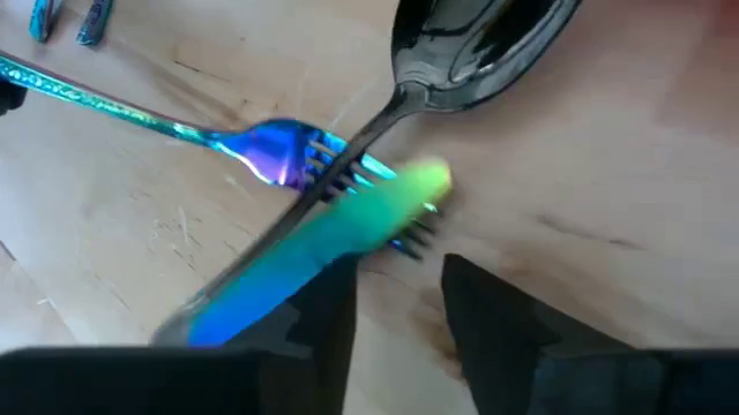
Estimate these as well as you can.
How much left-right adjustment before the fingers are lined up with the teal-handled fork seen at (x=248, y=148)? Tell me briefly.
Answer:
About 5.8 cm left.
The dark spoon seen at (x=485, y=47), left of the hand or right of it? Tell me briefly.
Answer:
Easy: right.
4 cm forward along the gripper axis — would that still leave it short of the dark spoon seen at (x=485, y=47)? (yes/no)
Answer:
no
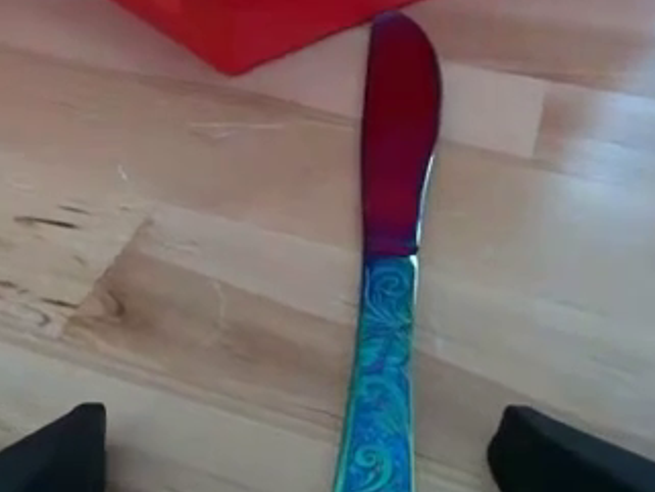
How much left-right adjustment before the fingers are lined up with the knife seen at (x=378, y=431)? Tell me briefly.
Answer:
About 1.1 cm right.
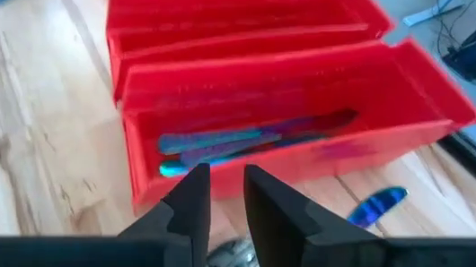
How much left-right adjustment before the fingers are lined up with the red bin seen at (x=418, y=101)? Tell me briefly.
Answer:
About 20.5 cm right.
